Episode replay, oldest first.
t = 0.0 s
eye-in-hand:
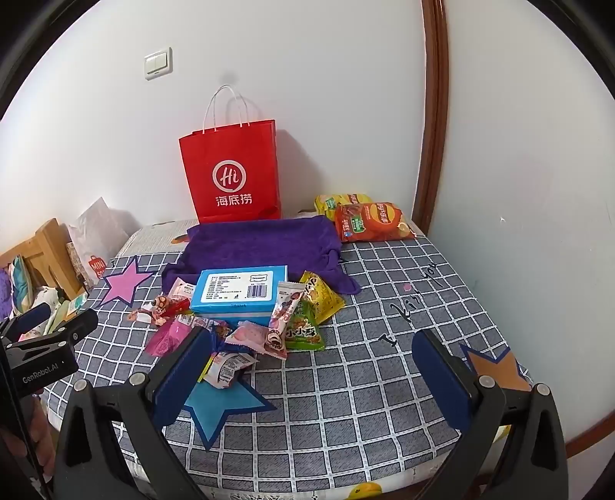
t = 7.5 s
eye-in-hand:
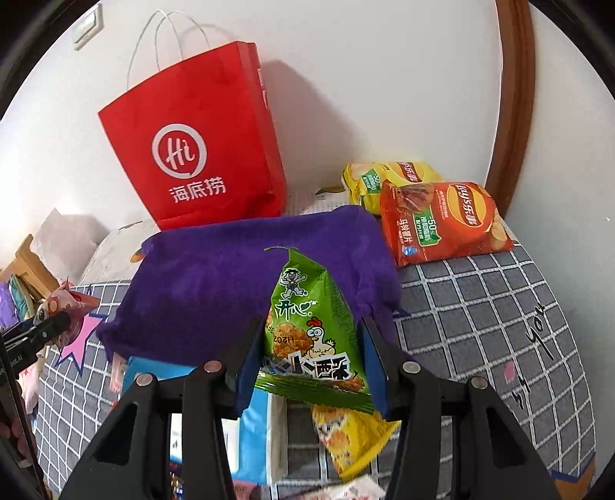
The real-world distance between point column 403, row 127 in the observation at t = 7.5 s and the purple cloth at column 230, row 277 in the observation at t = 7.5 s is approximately 0.38 m.
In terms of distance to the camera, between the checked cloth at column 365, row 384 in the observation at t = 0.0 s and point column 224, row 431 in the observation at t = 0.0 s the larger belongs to the checked cloth at column 365, row 384 in the observation at t = 0.0 s.
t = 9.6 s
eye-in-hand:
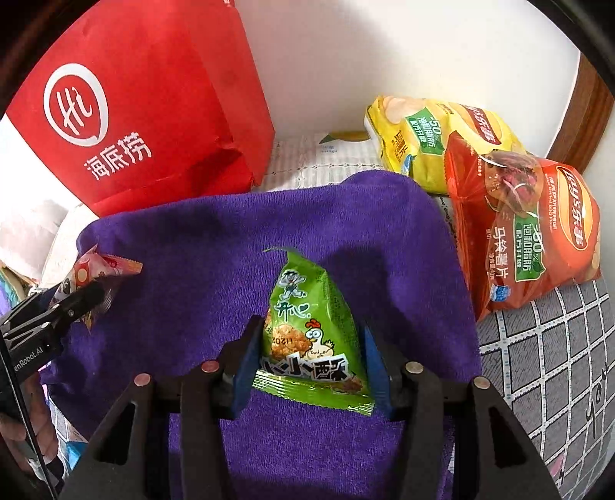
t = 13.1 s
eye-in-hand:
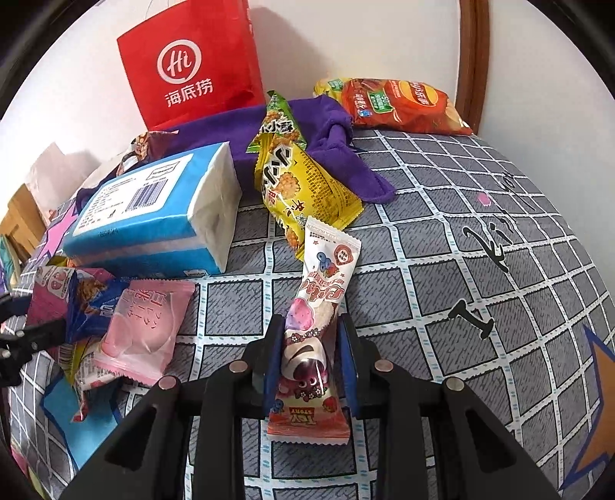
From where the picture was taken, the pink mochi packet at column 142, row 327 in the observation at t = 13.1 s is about 0.10 m away.
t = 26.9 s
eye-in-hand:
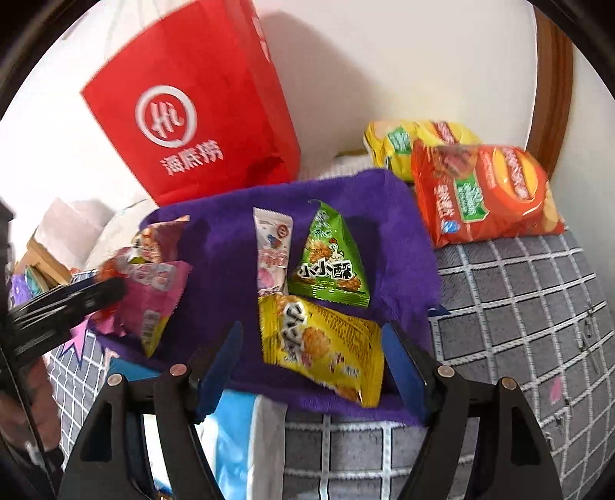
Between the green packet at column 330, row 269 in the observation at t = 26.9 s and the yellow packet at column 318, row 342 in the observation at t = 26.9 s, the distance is 0.07 m.
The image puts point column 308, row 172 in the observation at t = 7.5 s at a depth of 0.42 m.
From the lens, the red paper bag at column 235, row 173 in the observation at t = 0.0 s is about 0.51 m away.
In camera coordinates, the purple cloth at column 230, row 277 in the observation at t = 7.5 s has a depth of 0.30 m.
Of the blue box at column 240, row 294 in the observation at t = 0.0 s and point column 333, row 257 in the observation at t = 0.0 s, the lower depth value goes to the blue box at column 240, row 294 in the observation at t = 0.0 s.
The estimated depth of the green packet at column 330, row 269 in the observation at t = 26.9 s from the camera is 0.18 m.
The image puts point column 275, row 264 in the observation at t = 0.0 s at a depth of 0.49 m.
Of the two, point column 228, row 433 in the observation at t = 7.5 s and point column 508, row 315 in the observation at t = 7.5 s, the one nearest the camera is point column 228, row 433 in the observation at t = 7.5 s.
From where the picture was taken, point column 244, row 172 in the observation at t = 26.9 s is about 0.26 m away.
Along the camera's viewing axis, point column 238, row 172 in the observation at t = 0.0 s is 0.51 m out.
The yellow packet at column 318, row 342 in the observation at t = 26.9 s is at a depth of 0.13 m.
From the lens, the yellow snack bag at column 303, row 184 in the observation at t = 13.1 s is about 0.14 m away.
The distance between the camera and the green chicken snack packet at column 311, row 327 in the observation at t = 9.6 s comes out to 0.09 m.
